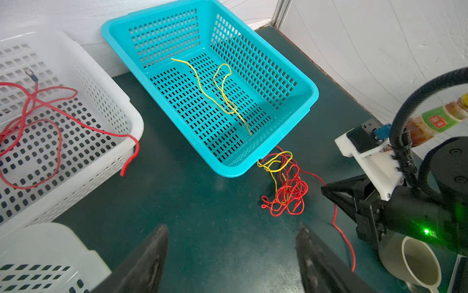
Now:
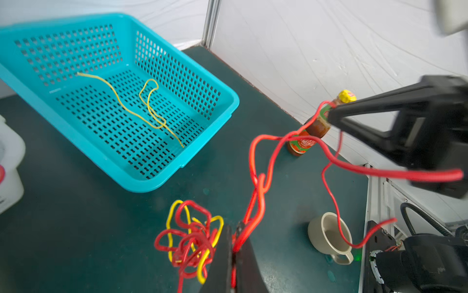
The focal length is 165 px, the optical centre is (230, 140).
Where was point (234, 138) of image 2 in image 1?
[301, 131]
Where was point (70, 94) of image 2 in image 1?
[160, 75]
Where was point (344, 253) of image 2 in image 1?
[428, 287]
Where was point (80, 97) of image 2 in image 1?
[167, 79]
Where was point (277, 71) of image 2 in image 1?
[361, 57]
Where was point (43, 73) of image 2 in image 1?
[143, 56]
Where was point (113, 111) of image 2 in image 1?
[192, 94]
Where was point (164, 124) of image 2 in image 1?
[234, 109]
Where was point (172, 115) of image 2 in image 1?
[241, 101]
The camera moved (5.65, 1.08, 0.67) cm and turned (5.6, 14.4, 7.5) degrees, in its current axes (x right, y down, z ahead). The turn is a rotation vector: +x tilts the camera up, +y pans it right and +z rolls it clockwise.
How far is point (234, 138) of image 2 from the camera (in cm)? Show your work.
Match in image 1: (301, 131)
Lens distortion: small
With the camera's turn undone = (301, 131) rotated by (-5.6, -14.4, -7.5) degrees = (255, 141)
Shift in x = 255 − 234 = 21 px
Pixels from centre = 255 − 230 = 25 px
Depth = (focal length × move right − pixels from centre × move ahead) ÷ shift = (165 × 5.65 − 25 × 0.67) ÷ 21 = (932.25 − 16.75) ÷ 21 = 915.5 ÷ 21 = 43.6 cm
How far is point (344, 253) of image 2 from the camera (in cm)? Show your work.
Match in image 1: (428, 287)
Lens distortion: small, but non-square pixels can throw off triangulation
Estimated depth ≈ 29.1 cm
